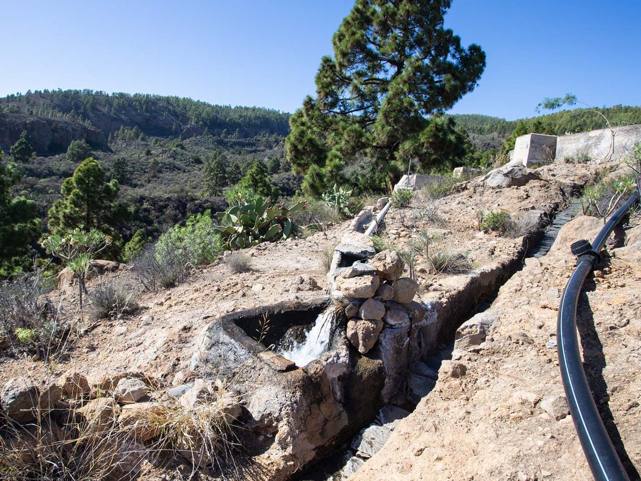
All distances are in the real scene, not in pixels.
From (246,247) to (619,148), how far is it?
823 centimetres

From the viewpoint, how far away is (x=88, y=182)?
18557mm

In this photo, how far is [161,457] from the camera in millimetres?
2555

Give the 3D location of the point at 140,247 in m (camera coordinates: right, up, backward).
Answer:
(-4.92, -0.20, -10.79)

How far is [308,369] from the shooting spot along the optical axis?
3.14 m

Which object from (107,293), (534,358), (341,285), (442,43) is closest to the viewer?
(534,358)

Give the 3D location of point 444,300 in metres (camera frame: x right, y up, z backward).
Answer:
(1.19, -0.58, -4.10)

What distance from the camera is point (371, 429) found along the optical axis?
10.7ft

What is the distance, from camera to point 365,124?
45.6 ft

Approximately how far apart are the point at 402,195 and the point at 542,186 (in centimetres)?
246

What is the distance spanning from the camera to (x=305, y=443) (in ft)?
9.43

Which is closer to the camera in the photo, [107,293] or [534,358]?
[534,358]

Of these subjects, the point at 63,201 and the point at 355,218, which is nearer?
the point at 355,218

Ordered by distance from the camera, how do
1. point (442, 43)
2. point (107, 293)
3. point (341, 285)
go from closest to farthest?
point (341, 285) < point (107, 293) < point (442, 43)

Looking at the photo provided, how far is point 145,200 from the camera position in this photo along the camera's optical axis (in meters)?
31.3

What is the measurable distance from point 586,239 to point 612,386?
2.86 meters

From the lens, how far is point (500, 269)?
4992mm

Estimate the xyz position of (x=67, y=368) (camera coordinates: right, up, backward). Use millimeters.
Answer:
(-2316, -1171, -3555)

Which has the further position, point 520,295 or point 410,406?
point 520,295

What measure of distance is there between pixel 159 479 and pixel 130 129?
3198 inches

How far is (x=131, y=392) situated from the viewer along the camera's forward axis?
2847mm

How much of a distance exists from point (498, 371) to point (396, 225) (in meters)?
4.14

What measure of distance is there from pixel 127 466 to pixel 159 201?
104ft
